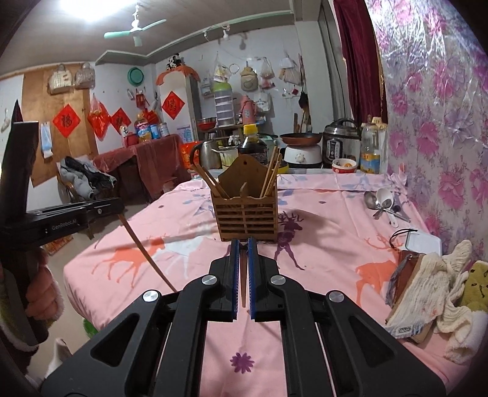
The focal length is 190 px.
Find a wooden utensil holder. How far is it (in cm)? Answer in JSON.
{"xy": [243, 218], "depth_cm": 42.8}
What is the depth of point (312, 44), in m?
1.691
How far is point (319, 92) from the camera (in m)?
1.960
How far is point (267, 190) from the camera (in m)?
0.386
